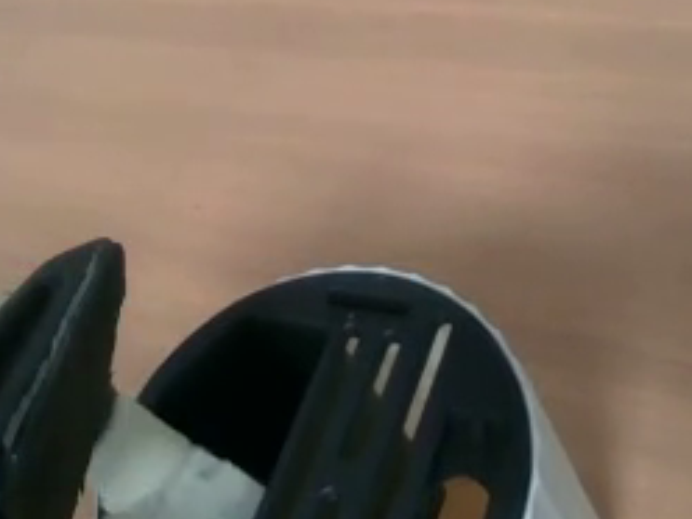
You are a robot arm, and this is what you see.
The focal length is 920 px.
Roughly how far is the surface at (330, 104) from the surface at (545, 484) in the actual scene?
=> 43.9cm
Roughly how far is the surface at (671, 258) from the surface at (202, 171) in the actual scene?
=> 34.0cm
Roughly how far is the surface at (442, 461) from the surface at (592, 386) in the actual scene?
=> 21.1cm
Tell me: the surface at (442, 461) or the surface at (202, 171), which is nearer the camera?
=> the surface at (442, 461)
Where along the depth axis is the surface at (545, 484), counting from the camera?
=> 27.1cm
